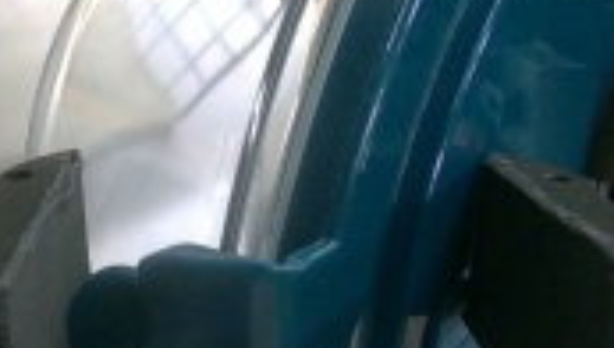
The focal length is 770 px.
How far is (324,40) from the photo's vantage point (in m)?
0.092

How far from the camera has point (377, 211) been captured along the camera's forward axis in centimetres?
9.4

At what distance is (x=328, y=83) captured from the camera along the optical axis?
0.091 m

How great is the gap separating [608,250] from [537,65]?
0.189ft

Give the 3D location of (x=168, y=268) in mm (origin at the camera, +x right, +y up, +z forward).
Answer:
(-15, -10, 84)

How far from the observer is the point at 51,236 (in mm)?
91

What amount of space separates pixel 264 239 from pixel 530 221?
0.113ft

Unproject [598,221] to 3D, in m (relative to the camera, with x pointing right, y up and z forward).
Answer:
(0.033, -0.006, 0.092)

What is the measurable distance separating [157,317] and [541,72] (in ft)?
0.289

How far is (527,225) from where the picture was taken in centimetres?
10.2

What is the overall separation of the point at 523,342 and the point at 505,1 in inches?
1.82

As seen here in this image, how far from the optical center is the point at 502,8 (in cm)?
11.1

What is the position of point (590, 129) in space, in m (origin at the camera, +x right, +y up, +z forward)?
(0.060, 0.009, 0.173)

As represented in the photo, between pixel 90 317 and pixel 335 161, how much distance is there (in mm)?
37

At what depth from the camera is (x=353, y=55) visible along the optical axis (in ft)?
0.297

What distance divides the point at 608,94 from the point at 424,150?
9.2 centimetres

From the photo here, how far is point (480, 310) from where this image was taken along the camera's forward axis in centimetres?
11.7

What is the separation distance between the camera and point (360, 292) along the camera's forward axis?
9.4cm
